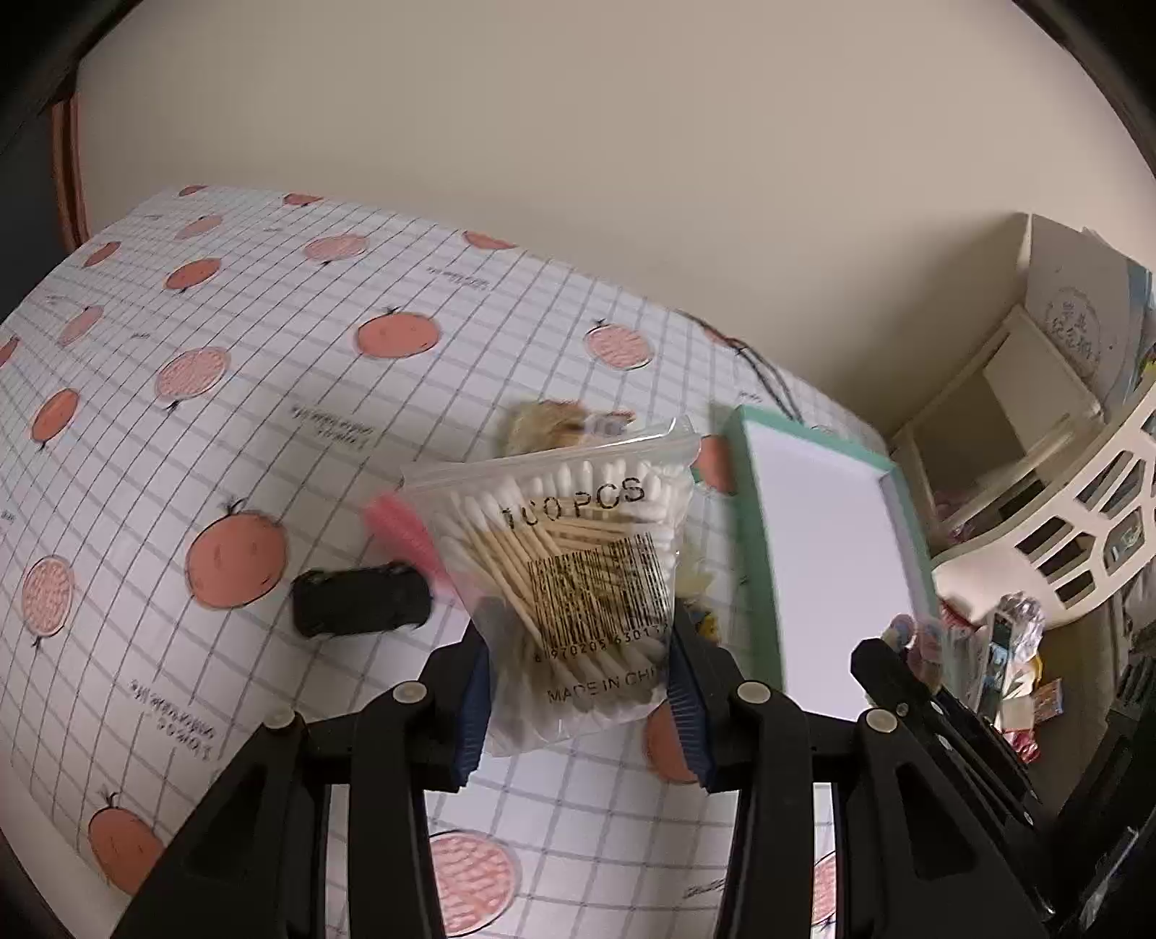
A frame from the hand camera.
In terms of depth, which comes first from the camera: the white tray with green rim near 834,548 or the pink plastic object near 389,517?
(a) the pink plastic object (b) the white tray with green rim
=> a
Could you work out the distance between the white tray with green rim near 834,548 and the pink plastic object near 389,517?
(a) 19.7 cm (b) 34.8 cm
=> b
